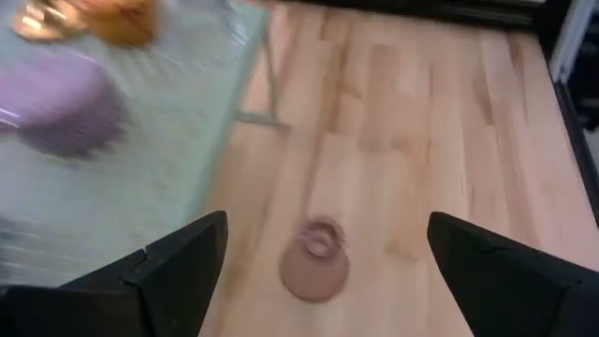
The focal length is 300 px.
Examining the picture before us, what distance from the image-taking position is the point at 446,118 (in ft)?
1.392

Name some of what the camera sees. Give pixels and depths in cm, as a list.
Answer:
- pink holder [316, 259]: 31.3 cm

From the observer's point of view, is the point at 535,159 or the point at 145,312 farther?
the point at 535,159

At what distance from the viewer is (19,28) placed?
0.761ft

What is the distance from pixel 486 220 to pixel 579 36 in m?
0.358

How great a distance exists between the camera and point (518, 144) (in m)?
0.408

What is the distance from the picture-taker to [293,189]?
0.354 m

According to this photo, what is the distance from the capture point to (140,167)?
197 mm

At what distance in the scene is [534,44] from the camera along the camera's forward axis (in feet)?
1.717

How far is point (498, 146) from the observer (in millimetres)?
404

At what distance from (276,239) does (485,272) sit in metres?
0.260

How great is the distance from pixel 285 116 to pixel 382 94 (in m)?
0.147

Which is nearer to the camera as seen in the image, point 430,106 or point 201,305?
point 201,305

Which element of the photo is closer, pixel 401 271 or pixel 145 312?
pixel 145 312

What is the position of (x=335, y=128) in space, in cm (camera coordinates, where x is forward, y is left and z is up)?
(40.3, -4.4, 5.8)

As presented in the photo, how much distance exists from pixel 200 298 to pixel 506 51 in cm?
61.5

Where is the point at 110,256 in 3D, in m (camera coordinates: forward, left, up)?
(0.167, 0.106, -0.047)

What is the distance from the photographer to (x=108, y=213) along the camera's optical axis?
0.180 meters
